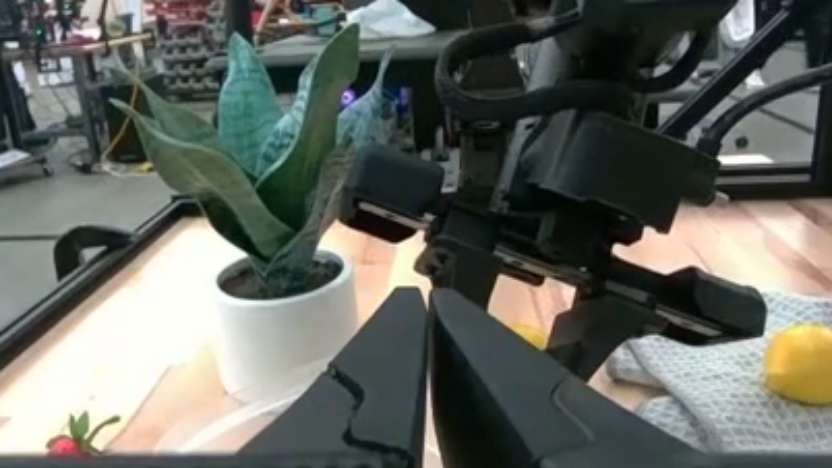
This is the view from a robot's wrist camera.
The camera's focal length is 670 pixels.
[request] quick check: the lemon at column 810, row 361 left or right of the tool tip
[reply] In the photo, the lemon at column 810, row 361 is found to the right of the gripper.
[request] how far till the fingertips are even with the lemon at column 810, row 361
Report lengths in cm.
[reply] The gripper's remaining advance to be level with the lemon at column 810, row 361 is 20.7 cm.
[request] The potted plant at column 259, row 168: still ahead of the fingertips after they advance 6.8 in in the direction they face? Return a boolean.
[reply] true
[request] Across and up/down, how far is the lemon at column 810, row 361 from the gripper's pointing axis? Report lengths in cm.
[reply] The in-plane displacement from the gripper axis to the lemon at column 810, row 361 amounts to 22.7 cm to the right and 14.6 cm down.
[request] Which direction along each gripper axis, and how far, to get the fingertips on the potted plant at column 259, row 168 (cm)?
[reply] The hand-frame displacement from the fingertips to the potted plant at column 259, row 168 is 7.4 cm to the left, 6.4 cm down and 28.9 cm forward.
